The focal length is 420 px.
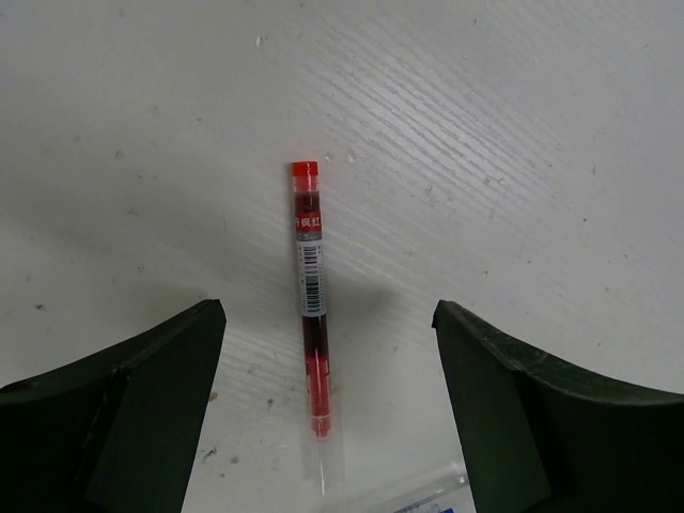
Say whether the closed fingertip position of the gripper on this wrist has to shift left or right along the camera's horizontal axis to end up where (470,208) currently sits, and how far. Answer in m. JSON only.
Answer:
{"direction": "right", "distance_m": 0.057}

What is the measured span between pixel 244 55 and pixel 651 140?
0.17m

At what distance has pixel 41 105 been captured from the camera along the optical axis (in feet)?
0.44

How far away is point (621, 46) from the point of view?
16.4 cm

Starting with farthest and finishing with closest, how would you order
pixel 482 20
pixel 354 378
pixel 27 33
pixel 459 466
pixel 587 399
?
pixel 459 466
pixel 354 378
pixel 482 20
pixel 27 33
pixel 587 399

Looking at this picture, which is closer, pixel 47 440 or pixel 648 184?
pixel 47 440

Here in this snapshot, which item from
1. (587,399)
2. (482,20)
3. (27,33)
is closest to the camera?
(587,399)

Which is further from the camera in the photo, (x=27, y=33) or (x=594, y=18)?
(x=594, y=18)

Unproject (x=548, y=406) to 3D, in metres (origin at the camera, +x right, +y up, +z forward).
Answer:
(0.033, -0.023, 0.067)

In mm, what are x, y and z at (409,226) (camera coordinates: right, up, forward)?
(26, 14, 166)

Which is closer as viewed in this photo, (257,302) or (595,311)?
(257,302)

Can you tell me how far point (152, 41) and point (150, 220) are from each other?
0.06 meters

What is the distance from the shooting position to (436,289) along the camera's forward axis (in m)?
0.18

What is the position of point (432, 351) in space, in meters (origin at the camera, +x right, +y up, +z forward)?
(0.038, -0.039, 0.183)

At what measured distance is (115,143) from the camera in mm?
140

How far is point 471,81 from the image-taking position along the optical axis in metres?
0.16

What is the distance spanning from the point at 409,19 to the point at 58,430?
155mm

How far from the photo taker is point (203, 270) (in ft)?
0.51

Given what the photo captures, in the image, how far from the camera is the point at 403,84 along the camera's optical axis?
0.500 ft

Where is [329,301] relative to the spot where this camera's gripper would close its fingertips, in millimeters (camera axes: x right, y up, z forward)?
(0, 0, 19)

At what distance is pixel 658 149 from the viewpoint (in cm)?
17.9

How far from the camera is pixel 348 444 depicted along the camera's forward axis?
18.7 cm

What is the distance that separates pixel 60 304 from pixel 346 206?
110mm

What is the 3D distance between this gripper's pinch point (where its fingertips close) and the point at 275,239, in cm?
3.3

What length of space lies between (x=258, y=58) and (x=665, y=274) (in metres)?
0.20

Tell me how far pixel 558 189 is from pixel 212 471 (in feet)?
0.62

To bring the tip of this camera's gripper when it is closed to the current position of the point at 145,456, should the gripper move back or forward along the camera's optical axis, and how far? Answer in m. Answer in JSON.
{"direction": "back", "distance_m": 0.057}
